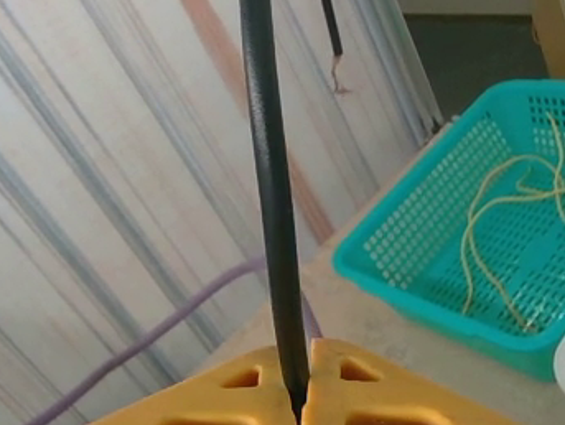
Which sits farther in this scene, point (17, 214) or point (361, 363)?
point (17, 214)

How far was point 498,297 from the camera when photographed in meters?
0.691

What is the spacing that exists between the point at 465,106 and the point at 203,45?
1.930m

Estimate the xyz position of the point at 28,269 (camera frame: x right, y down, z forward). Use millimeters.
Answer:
(-286, 63, 749)

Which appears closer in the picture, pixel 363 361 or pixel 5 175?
pixel 363 361

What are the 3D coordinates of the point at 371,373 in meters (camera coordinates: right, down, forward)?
(0.011, 0.020, 0.085)

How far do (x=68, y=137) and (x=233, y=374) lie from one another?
69.9 centimetres

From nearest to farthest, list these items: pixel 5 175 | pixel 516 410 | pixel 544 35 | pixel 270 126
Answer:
1. pixel 270 126
2. pixel 516 410
3. pixel 5 175
4. pixel 544 35

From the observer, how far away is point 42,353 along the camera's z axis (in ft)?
2.568

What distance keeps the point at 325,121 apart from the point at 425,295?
1.039ft

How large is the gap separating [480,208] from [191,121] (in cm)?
37.5

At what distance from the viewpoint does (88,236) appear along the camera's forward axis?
0.779 metres

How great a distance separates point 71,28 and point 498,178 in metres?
0.544

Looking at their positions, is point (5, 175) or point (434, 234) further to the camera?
point (434, 234)

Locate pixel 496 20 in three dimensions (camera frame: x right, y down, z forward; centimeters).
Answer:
(96.6, -86.3, 282.1)

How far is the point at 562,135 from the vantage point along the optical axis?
778mm

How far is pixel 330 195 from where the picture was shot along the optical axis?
3.212 feet

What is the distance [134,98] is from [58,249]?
7.72 inches

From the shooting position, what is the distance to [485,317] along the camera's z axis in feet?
2.230

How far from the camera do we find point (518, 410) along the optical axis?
59.4 centimetres

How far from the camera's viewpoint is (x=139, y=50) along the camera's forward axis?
0.755 meters

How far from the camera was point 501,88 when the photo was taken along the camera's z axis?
79.8 centimetres

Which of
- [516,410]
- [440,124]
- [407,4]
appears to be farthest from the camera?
[407,4]
